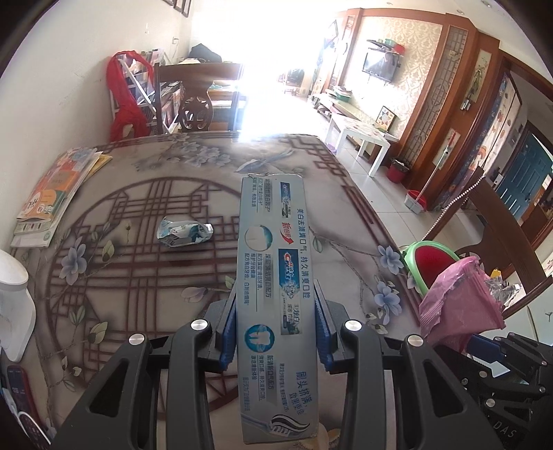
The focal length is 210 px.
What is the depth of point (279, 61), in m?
3.556
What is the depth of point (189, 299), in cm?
25.2
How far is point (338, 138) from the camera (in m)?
1.895
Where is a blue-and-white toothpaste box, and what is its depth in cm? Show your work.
Location: (275, 302)
Edge pixels: (236, 309), (314, 306)
Size in pixels = √((314 − 236)² + (309 − 306)²) = 78 px
Physical size ≈ 3.5 cm
Depth = focal length × physical size / size in pixels = 210 × 3.5 / 78 = 9.4 cm
